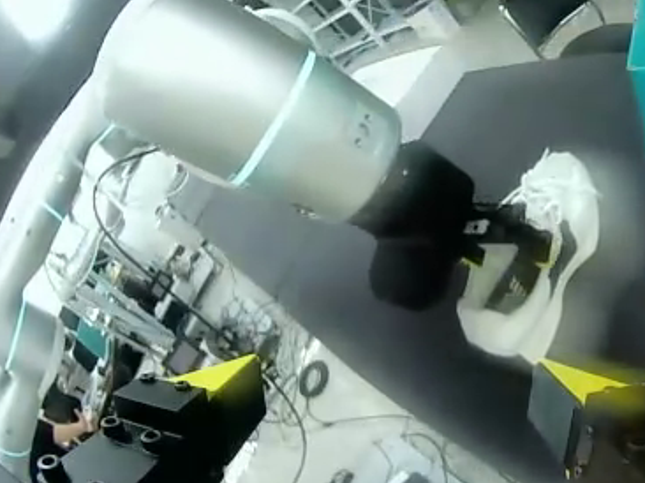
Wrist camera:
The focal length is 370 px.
> So how far away from us is the point at [436, 235] in this picture?
0.260 m
> In this image, which is closer: the point at [393, 242] or the point at [187, 44]?
the point at [187, 44]
> what is distance of the point at [129, 60] to the camera
0.158 m
> Which is the more faraway one, the point at [145, 55] or the point at [630, 378]?
the point at [630, 378]
> What depth would a depth sensor at the camera report for the point at [422, 358]?
0.471 m
